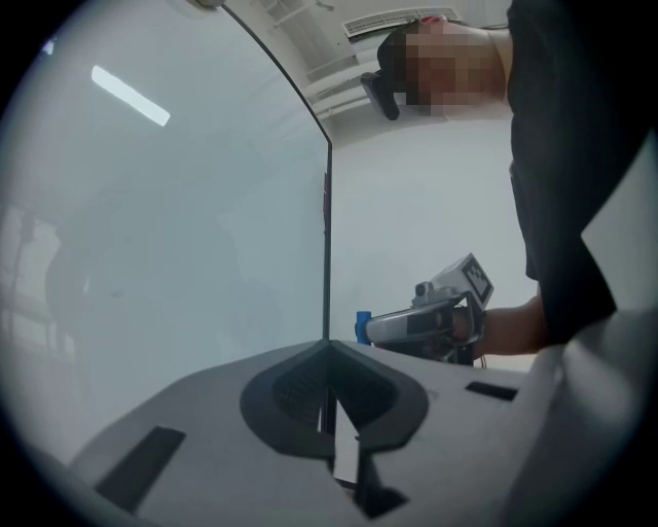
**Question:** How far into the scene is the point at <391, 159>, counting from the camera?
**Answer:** Maybe 100.4 centimetres.

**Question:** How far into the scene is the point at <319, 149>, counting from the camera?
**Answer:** Maybe 33.2 centimetres.

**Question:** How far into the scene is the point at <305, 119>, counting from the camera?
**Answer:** Maybe 28.3 centimetres.

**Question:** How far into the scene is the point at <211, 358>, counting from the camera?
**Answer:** Maybe 10.0 centimetres.

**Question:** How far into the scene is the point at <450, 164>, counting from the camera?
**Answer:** Maybe 82.0 centimetres.

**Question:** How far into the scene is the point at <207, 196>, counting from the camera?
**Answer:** Maybe 11.2 centimetres.

